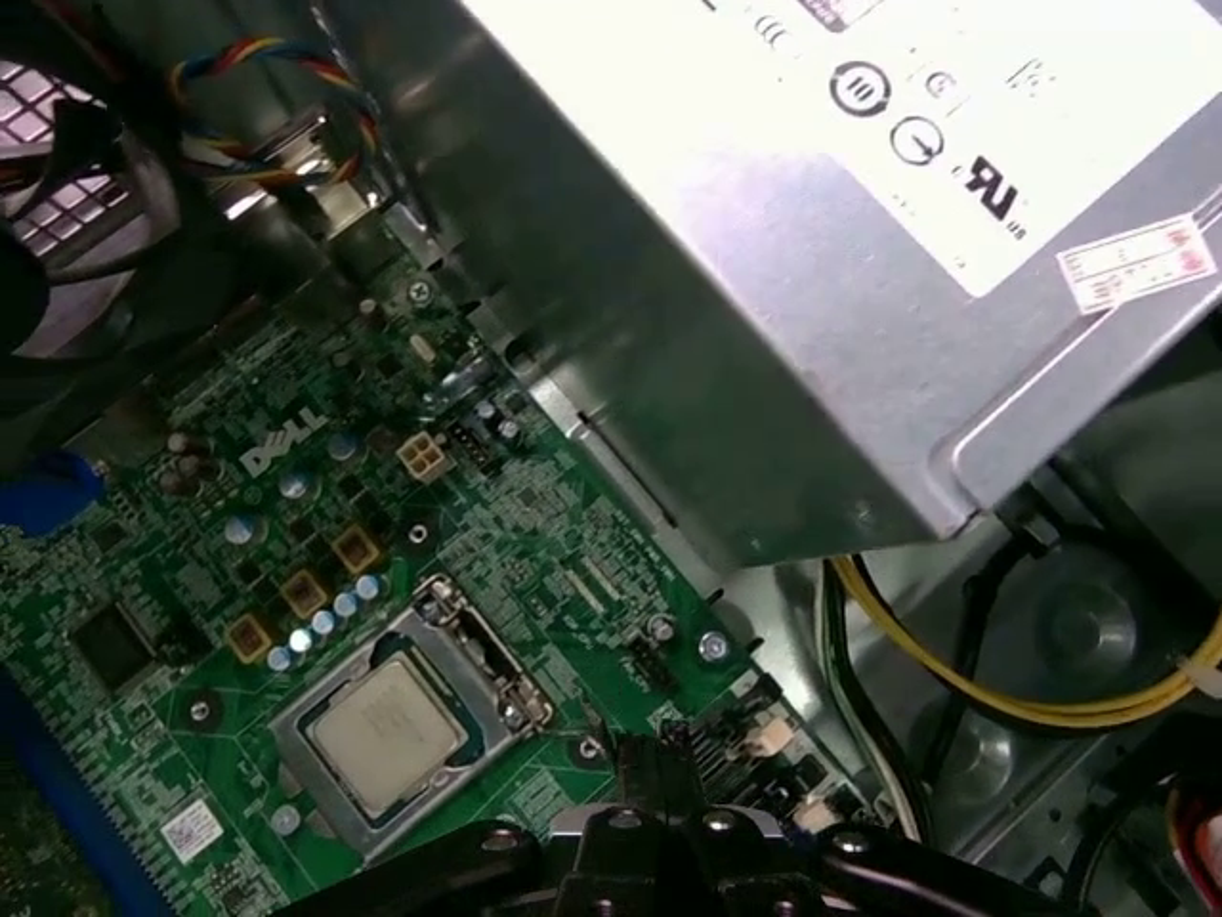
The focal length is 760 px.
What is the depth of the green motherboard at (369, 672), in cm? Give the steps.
Physical span ≈ 15.9 cm
Endpoints: (128, 841), (617, 500)
Span in the image = √((617 − 128)² + (841 − 500)²) = 596 px
Distance from the camera = focal length × physical span ÷ span in the image = 760 × 15.9 ÷ 596 = 20.3 cm
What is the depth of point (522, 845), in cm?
9.8
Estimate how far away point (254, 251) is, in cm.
19.4
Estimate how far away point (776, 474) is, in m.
0.104
